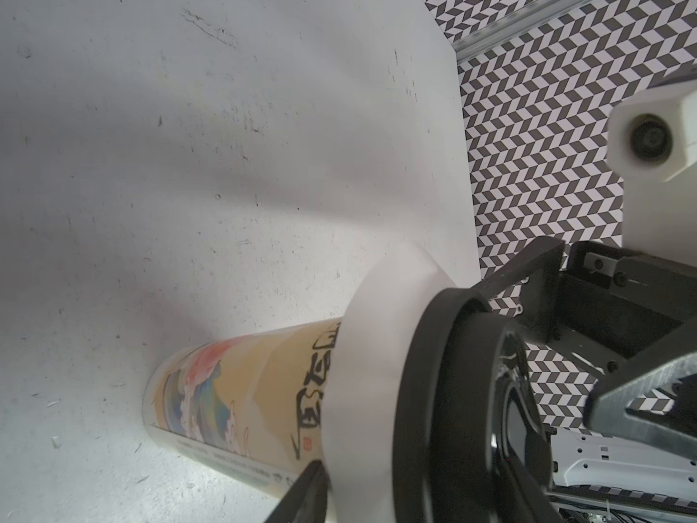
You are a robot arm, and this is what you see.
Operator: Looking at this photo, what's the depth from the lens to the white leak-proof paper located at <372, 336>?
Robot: 3.5 in.
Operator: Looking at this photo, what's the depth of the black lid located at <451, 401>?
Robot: 3.2 in.
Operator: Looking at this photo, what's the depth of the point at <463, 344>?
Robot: 3.5 in.
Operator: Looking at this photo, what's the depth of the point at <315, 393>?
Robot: 3.9 in.
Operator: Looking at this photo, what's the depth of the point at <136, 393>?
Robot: 7.4 in.
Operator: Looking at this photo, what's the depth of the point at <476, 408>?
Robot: 3.1 in.
